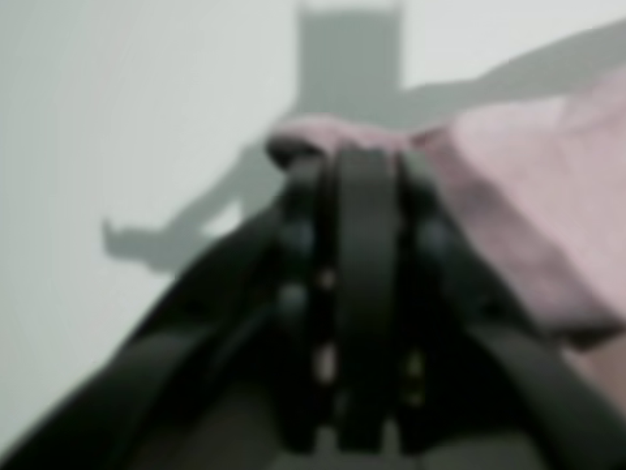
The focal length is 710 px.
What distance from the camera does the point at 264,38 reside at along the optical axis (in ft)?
0.869

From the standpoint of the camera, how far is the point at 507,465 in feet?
0.236

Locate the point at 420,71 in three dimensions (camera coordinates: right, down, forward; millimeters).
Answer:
(37, -56, 242)

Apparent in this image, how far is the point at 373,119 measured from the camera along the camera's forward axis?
0.823ft

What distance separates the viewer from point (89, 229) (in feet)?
0.993

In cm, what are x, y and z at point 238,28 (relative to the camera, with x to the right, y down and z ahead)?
(-2.7, -7.7, 26.9)

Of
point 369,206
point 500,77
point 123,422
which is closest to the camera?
point 123,422

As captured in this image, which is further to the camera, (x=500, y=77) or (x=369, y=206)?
(x=500, y=77)

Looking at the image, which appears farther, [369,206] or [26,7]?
[26,7]

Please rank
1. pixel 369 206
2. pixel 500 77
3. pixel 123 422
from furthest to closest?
pixel 500 77, pixel 369 206, pixel 123 422

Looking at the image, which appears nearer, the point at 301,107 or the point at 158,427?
the point at 158,427

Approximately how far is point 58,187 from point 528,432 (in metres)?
0.274

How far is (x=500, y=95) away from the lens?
0.232 meters

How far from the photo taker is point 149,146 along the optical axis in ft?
0.945

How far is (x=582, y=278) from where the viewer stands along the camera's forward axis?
0.196m

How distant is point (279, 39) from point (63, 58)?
0.099m

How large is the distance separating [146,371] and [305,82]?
7.76 inches

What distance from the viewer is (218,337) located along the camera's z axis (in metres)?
0.083

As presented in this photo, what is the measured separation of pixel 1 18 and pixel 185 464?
0.948 ft

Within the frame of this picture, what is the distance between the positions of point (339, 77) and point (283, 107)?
0.024m

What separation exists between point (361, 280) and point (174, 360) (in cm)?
2.9

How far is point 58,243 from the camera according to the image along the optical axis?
310 millimetres

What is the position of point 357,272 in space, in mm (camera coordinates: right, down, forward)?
(6, 5, 96)
